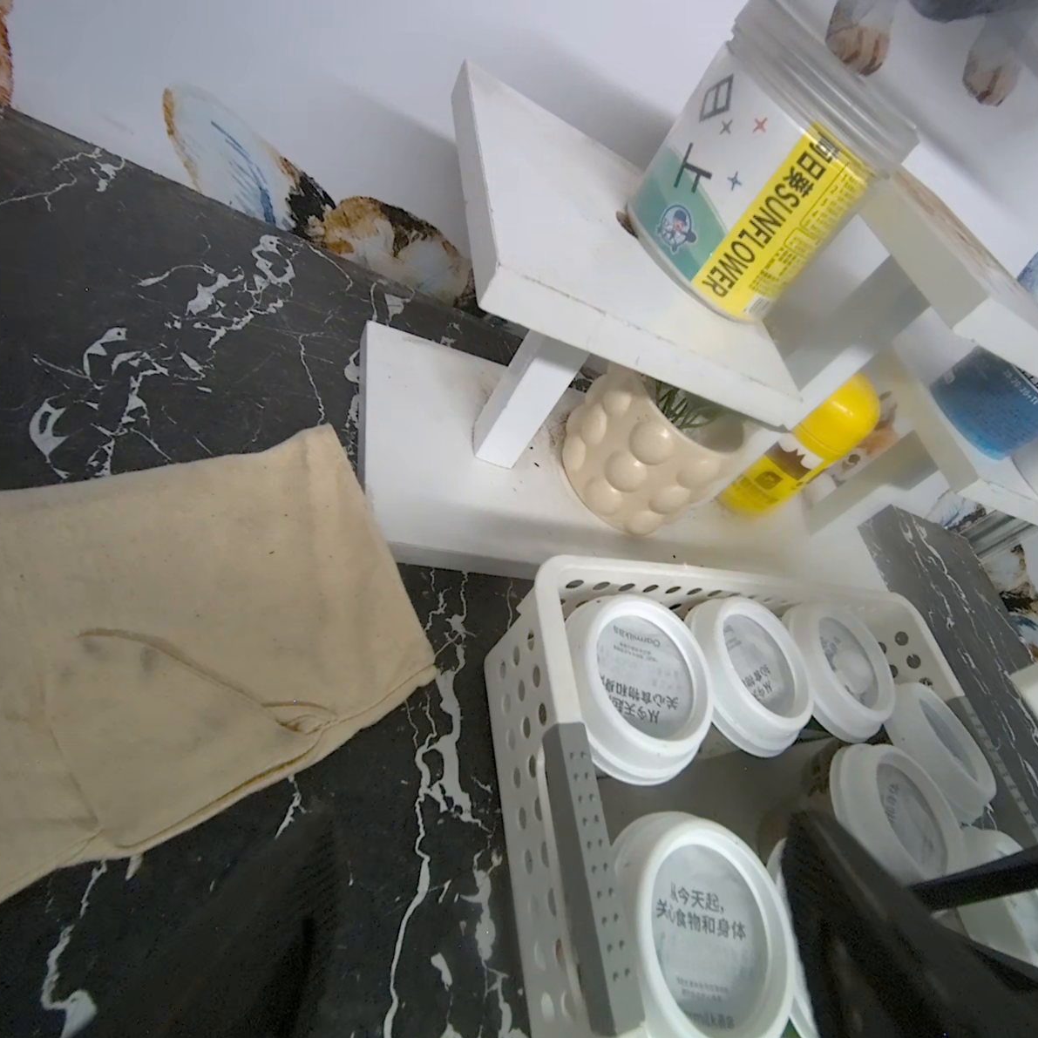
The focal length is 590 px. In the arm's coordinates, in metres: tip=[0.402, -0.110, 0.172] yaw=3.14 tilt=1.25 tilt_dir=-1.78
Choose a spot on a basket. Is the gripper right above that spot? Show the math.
Basket: pixel (572, 927)
Going straight down, the gripper lands at: (326, 957)
Error right in the image ≈ 0.062 m
Error up in the image ≈ 0.005 m
Image right, in the arm's axes = (cos(yaw), sin(yaw)) = (cos(3.14), sin(3.14)) = (-1.000, 0.002)
Image up, in the arm's axes = (-sin(yaw), cos(yaw)) = (-0.002, -1.000)
Move = error right · image right + error up · image up = 0.062 · (-1.000, 0.002) + 0.005 · (-0.002, -1.000) = (-0.062, -0.005) m
Target = tip + move = (0.402, -0.110) + (-0.062, -0.005) = (0.340, -0.115) m
Distance to move = √((-0.062)² + (-0.005)²) = 0.062 m
Lined up (within 0.02 m)? 0.062 ≥ 0.02, so no
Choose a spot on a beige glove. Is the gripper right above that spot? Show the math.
Beige glove: pixel (43, 669)
Going straight down, the gripper lands at: (326, 957)
Error right in the image ≈ -0.109 m
Error up in the image ≈ 0.064 m
Image right, in the arm's axes = (cos(yaw), sin(yaw)) = (cos(3.14), sin(3.14)) = (-1.000, 0.002)
Image up, in the arm's axes = (-sin(yaw), cos(yaw)) = (-0.002, -1.000)
Move = error right · image right + error up · image up = -0.109 · (-1.000, 0.002) + 0.064 · (-0.002, -1.000) = (0.109, -0.064) m
Target = tip + move = (0.402, -0.110) + (0.109, -0.064) = (0.511, -0.174) m
Distance to move = √(0.109² + (-0.064)²) = 0.126 m
Lined up (within 0.02 m)? 0.126 ≥ 0.02, so no
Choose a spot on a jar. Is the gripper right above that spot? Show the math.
Jar: pixel (775, 150)
Going straight down, the gripper lands at: (326, 957)
Error right in the image ≈ 0.052 m
Error up in the image ≈ 0.209 m
Image right, in the arm's axes = (cos(yaw), sin(yaw)) = (cos(3.14), sin(3.14)) = (-1.000, 0.002)
Image up, in the arm's axes = (-sin(yaw), cos(yaw)) = (-0.002, -1.000)
Move = error right · image right + error up · image up = 0.052 · (-1.000, 0.002) + 0.209 · (-0.002, -1.000) = (-0.052, -0.209) m
Target = tip + move = (0.402, -0.110) + (-0.052, -0.209) = (0.350, -0.319) m
Distance to move = √((-0.052)² + (-0.209)²) = 0.215 m
Lined up (within 0.02 m)? 0.215 ≥ 0.02, so no
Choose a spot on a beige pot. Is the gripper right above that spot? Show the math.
Beige pot: pixel (635, 466)
Going straight down, the gripper lands at: (326, 957)
Error right in the image ≈ 0.101 m
Error up in the image ≈ 0.213 m
Image right, in the arm's axes = (cos(yaw), sin(yaw)) = (cos(3.14), sin(3.14)) = (-1.000, 0.002)
Image up, in the arm's axes = (-sin(yaw), cos(yaw)) = (-0.002, -1.000)
Move = error right · image right + error up · image up = 0.101 · (-1.000, 0.002) + 0.213 · (-0.002, -1.000) = (-0.101, -0.213) m
Target = tip + move = (0.402, -0.110) + (-0.101, -0.213) = (0.301, -0.323) m
Distance to move = √((-0.101)² + (-0.213)²) = 0.236 m
Lined up (within 0.02 m)? 0.236 ≥ 0.02, so no
